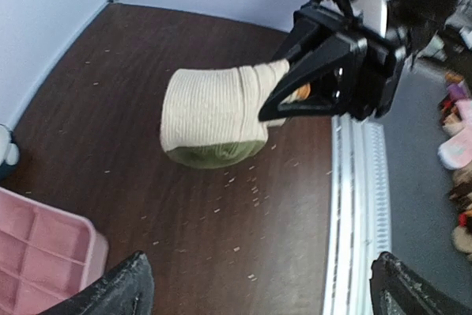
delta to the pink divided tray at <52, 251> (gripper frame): 0.348 metres to the left; 0.226 metres down; 0.146 metres forward
